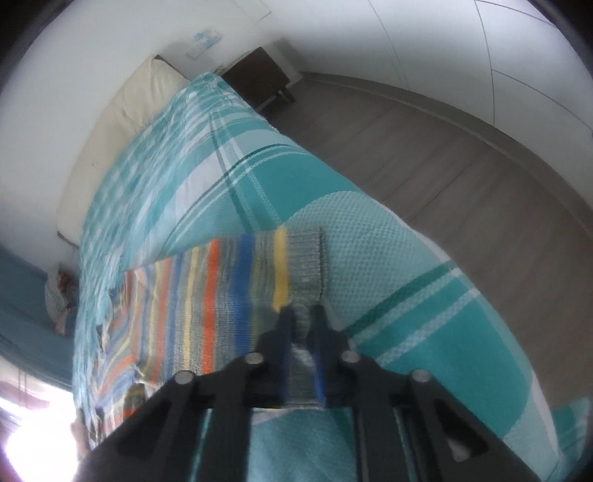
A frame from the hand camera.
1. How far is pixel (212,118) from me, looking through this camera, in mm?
382 millimetres
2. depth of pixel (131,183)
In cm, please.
88.1 centimetres
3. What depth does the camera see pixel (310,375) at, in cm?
9.7 centimetres
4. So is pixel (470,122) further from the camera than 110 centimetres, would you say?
no
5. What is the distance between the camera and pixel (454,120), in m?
0.568 metres
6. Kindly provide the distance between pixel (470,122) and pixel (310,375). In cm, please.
86.8 centimetres
